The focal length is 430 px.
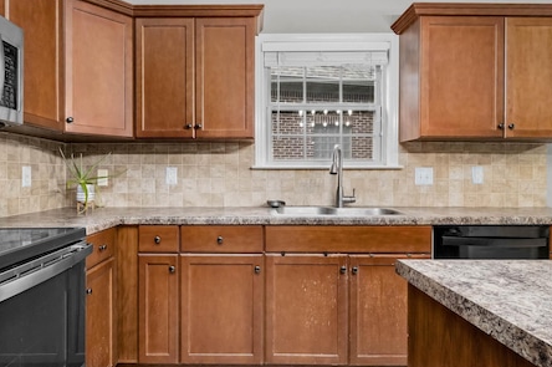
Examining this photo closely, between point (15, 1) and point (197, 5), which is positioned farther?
point (197, 5)

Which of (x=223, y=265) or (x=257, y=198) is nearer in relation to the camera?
(x=223, y=265)

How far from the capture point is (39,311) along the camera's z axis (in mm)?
1415

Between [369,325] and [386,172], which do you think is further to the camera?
[386,172]

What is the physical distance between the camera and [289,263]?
239 centimetres

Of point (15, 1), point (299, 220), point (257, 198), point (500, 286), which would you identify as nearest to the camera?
point (500, 286)

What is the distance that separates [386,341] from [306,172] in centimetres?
121

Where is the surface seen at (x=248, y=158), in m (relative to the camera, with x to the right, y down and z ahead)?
(-0.20, -0.18, 3.03)

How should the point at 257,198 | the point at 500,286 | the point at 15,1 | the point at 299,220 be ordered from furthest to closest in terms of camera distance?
the point at 257,198 > the point at 299,220 > the point at 15,1 > the point at 500,286

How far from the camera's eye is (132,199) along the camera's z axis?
2983 millimetres

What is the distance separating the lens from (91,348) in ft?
6.61

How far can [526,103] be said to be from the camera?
271 cm

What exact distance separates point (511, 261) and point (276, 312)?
1486mm

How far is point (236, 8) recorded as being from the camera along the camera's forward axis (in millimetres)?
2608

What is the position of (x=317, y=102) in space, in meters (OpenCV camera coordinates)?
(0.30, -0.60, 3.14)

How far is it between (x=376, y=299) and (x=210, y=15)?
196 centimetres

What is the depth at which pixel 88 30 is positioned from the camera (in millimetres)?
2419

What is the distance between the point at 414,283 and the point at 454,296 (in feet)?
0.71

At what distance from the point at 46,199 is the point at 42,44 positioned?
3.44 ft

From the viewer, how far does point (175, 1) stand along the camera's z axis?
303cm

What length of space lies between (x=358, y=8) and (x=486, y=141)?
1290 mm

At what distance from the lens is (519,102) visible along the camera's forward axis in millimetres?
2705

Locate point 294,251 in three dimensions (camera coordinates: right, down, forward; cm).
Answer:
(10, 38, 240)
